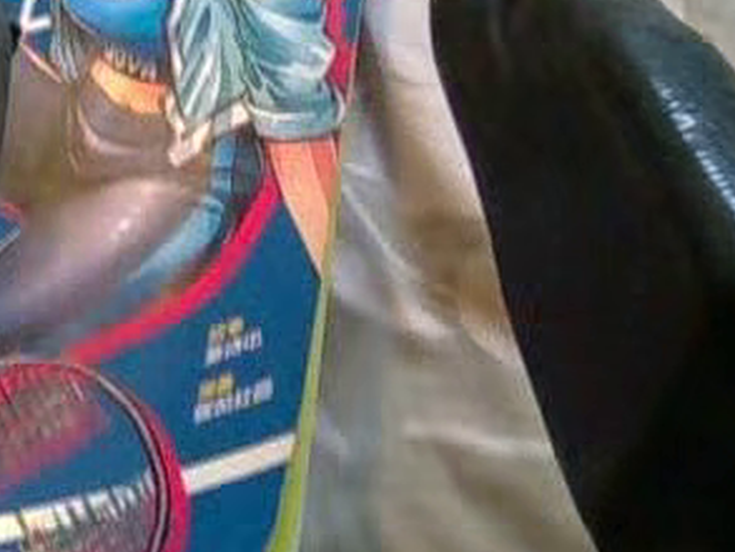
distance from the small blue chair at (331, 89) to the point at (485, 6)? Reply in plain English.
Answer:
I'd need a view that shows the small blue chair, and this one doesn't.
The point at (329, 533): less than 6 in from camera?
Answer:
no
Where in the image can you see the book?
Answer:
(134, 114)
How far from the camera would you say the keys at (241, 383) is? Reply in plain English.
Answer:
I can't spot any keys.
